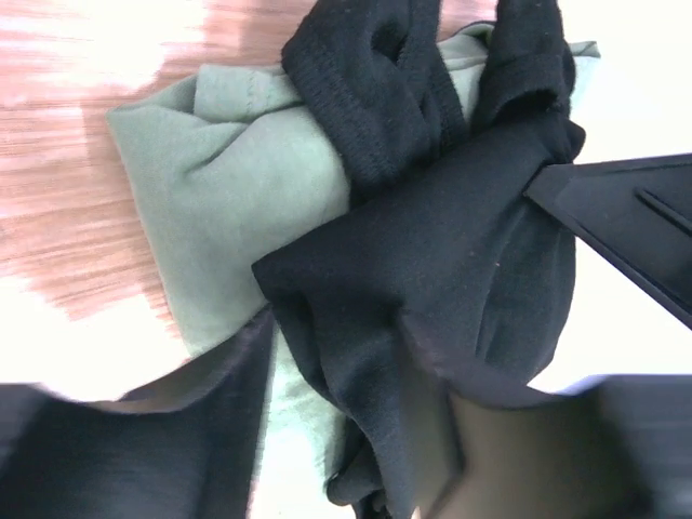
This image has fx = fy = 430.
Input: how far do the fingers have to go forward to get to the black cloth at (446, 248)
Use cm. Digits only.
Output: 1.5
